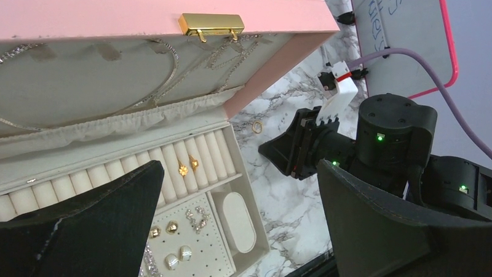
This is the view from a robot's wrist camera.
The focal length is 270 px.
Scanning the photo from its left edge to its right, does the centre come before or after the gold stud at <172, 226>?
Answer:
after
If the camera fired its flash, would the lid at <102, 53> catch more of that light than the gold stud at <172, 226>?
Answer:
yes
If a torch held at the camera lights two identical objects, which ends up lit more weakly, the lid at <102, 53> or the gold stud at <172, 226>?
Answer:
the gold stud
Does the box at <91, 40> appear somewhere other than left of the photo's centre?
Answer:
no
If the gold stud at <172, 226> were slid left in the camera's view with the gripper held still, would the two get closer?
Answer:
no
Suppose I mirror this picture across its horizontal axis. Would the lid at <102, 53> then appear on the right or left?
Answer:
left
